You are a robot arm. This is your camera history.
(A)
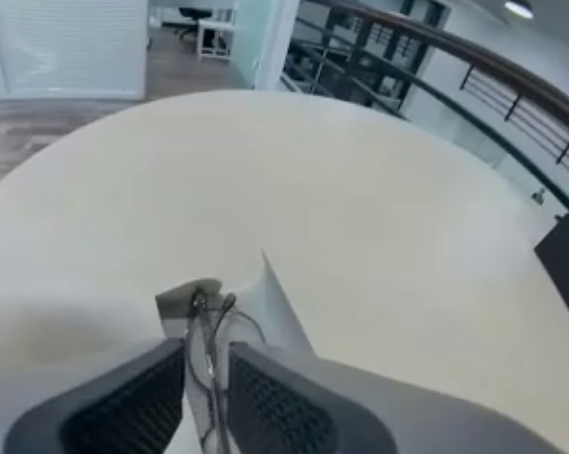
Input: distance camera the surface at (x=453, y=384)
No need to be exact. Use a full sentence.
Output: From the viewpoint of this photo, the surface at (x=453, y=384) is 20 centimetres away.
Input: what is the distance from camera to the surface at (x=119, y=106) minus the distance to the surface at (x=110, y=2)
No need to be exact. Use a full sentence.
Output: Relative to the camera, the surface at (x=119, y=106) is deeper than the surface at (x=110, y=2) by 44 centimetres.
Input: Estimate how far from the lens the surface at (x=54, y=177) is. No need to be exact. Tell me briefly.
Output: The depth at the surface at (x=54, y=177) is 23 centimetres.
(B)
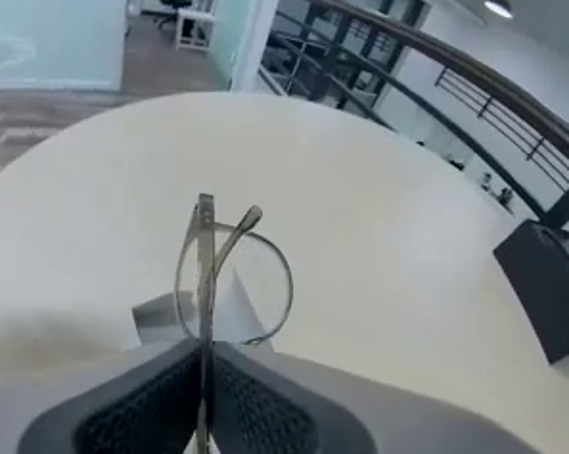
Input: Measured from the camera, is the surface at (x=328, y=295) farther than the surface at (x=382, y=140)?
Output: No
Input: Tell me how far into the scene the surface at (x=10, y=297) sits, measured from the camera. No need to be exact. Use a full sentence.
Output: The camera is separated from the surface at (x=10, y=297) by 16 centimetres.
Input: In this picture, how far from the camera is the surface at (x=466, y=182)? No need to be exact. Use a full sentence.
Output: From the lens, the surface at (x=466, y=182) is about 59 centimetres away.
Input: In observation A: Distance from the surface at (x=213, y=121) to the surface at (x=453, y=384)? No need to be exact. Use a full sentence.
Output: The direct distance between the surface at (x=453, y=384) and the surface at (x=213, y=121) works out to 40 centimetres.
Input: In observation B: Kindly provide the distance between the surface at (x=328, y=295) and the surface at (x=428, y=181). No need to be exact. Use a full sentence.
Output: A straight line from the surface at (x=328, y=295) to the surface at (x=428, y=181) would be 37 centimetres long.
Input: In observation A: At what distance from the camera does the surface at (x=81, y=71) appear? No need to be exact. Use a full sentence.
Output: From the lens, the surface at (x=81, y=71) is about 149 centimetres away.
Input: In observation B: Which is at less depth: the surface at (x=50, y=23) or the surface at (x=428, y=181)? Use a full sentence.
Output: The nearer to the camera, of the surface at (x=50, y=23) and the surface at (x=428, y=181), is the surface at (x=428, y=181).
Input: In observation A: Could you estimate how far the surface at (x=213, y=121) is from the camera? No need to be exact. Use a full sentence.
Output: Measured from the camera, the surface at (x=213, y=121) is 39 centimetres away.
